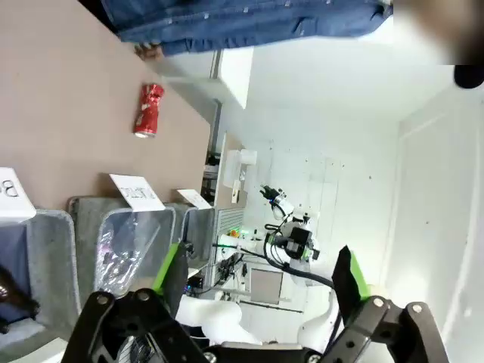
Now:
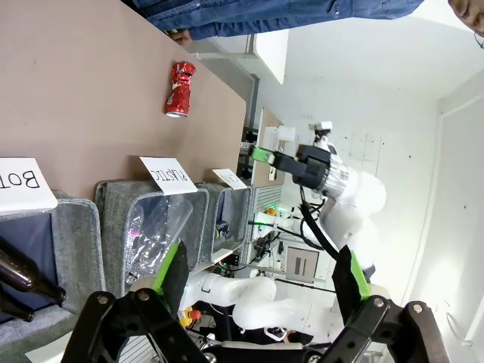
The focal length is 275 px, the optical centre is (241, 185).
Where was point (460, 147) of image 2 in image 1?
[421, 165]
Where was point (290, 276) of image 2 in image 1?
[255, 298]
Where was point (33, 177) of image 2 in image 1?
[12, 186]
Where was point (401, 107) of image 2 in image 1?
[361, 129]
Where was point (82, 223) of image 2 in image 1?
[57, 235]
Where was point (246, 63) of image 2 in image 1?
[209, 87]
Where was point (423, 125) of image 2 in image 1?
[383, 146]
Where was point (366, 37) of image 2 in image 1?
[327, 62]
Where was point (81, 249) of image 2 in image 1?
[54, 262]
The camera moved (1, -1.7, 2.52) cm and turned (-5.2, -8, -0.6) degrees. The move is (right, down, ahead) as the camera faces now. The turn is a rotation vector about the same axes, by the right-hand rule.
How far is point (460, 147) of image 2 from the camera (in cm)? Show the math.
In image 1: (421, 165)
Lens distortion: too large to triangulate
Estimated depth ≈ 230.4 cm
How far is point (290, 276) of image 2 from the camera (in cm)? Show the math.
In image 1: (255, 298)
Lens distortion: too large to triangulate
Estimated depth ≈ 277.1 cm
